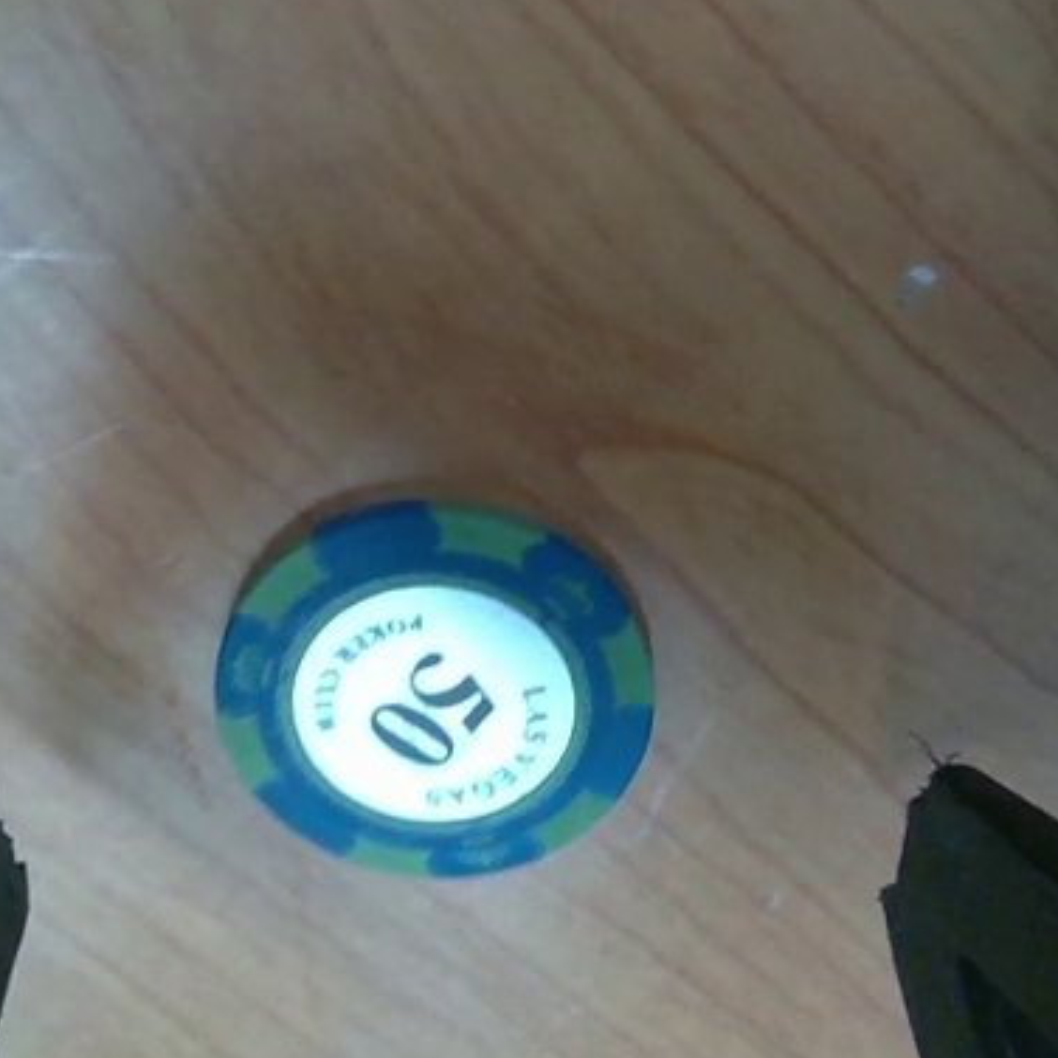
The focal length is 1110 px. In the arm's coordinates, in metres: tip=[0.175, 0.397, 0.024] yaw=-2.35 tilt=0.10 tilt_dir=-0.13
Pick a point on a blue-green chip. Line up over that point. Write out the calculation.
Blue-green chip: at (431, 671)
Spot straight below the gripper: (454, 773)
Offset right in the picture ≈ -0.003 m
Offset up in the picture ≈ 0.011 m
Picture right, in the arm's axes = (cos(yaw), sin(yaw)) = (cos(-2.35), sin(-2.35)) = (-0.703, -0.711)
Picture up, in the arm's axes = (-sin(yaw), cos(yaw)) = (0.711, -0.703)
Move = offset right · picture right + offset up · picture up = -0.003 · (-0.703, -0.711) + 0.011 · (0.711, -0.703) = (0.010, -0.006) m
Goal = tip + move = (0.175, 0.397) + (0.010, -0.006) = (0.185, 0.391) m
Distance to move = √(0.010² + (-0.006)²) = 0.012 m
Lined up before moving (within 0.02 m)? 0.012 < 0.02, so yes
